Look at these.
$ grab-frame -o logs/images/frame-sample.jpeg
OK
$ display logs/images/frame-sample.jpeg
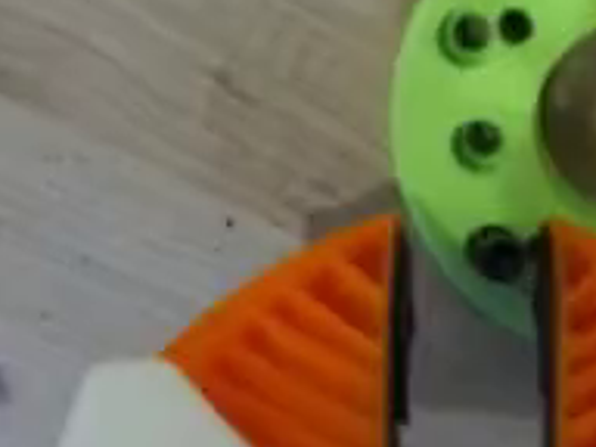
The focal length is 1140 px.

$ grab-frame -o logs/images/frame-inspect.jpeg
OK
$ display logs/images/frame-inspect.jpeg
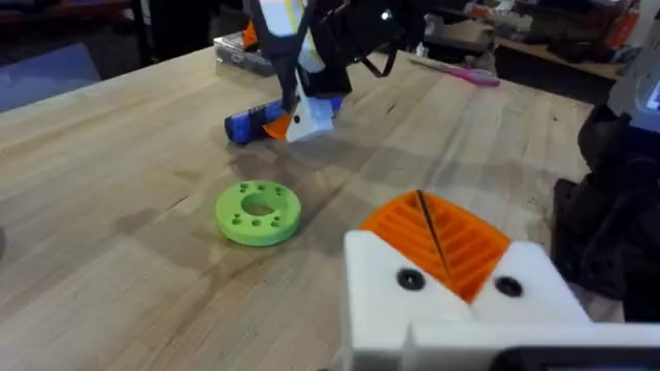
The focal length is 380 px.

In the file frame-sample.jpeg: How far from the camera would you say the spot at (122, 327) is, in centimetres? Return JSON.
{"result_cm": 24.6}

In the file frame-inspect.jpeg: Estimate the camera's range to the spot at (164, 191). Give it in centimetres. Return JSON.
{"result_cm": 42.6}

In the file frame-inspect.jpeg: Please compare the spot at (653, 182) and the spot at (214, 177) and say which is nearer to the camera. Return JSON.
{"result": "spot at (653, 182)"}

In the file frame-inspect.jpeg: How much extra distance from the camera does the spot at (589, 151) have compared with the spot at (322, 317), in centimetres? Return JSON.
{"result_cm": 5.9}

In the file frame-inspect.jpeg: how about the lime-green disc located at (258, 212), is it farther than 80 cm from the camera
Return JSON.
{"result": false}

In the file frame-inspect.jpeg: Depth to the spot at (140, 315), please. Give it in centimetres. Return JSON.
{"result_cm": 30.4}

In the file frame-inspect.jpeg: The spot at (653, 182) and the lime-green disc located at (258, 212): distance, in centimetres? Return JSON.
{"result_cm": 38.2}

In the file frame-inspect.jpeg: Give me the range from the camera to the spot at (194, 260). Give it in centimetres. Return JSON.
{"result_cm": 35.5}

